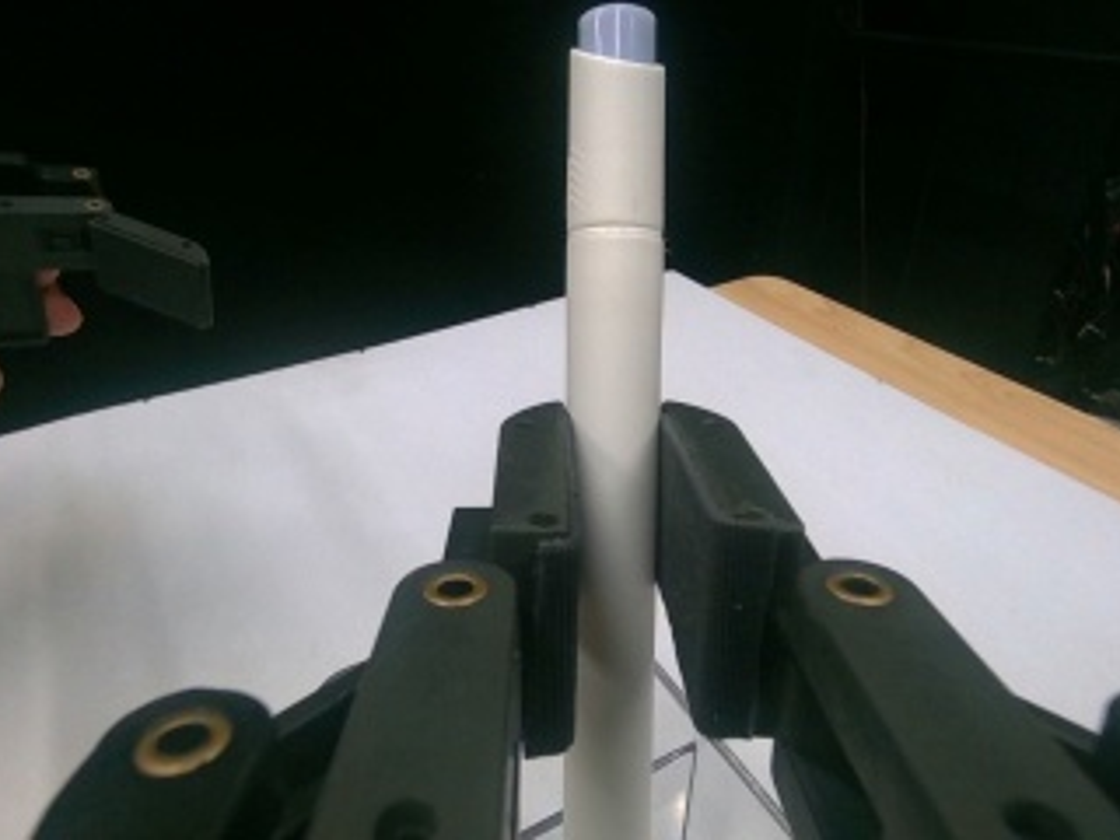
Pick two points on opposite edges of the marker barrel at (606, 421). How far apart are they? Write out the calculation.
Actual size ≈ 1.1 cm
Opposite edges: (570, 421), (654, 422)
Size in pixels = √((654 - 570)² + (422 - 421)²) = 84 px
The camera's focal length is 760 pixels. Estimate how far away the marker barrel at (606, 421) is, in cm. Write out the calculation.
Depth = focal length · actual size / size in pixels = 760 · 1.1 / 84 = 10.0 cm
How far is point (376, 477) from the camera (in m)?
0.374
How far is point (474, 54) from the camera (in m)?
0.714
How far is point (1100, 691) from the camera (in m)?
0.262
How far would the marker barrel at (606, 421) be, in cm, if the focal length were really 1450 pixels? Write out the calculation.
Depth = focal length · actual size / size in pixels = 1450 · 1.1 / 84 = 19.0 cm
